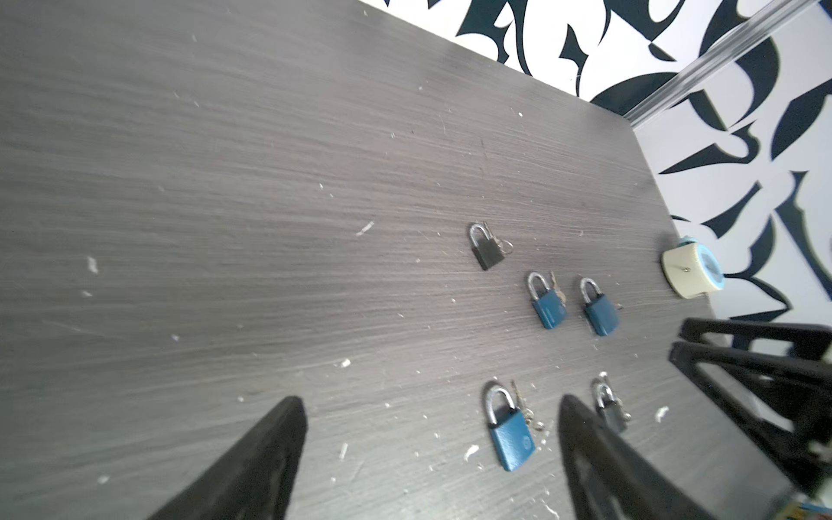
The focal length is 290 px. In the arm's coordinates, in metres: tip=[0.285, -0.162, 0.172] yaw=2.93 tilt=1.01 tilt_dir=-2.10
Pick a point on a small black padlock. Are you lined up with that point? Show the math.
Small black padlock: at (489, 251)
Spot straight below the gripper: (330, 411)
Error right in the image ≈ 0.157 m
Error up in the image ≈ 0.152 m
Image right, in the arm's axes = (cos(yaw), sin(yaw)) = (cos(2.93), sin(2.93)) = (-0.978, 0.210)
Image up, in the arm's axes = (-sin(yaw), cos(yaw)) = (-0.210, -0.978)
Move = error right * image right + error up * image up = 0.157 * (-0.978, 0.210) + 0.152 * (-0.210, -0.978) = (-0.185, -0.116) m
New position = tip + move = (0.285, -0.162) + (-0.185, -0.116) = (0.100, -0.278) m
Length of the move = sqrt((-0.185)^2 + (-0.116)^2) = 0.218 m
Lined up (within 0.02 m)? 0.218 >= 0.02, so no
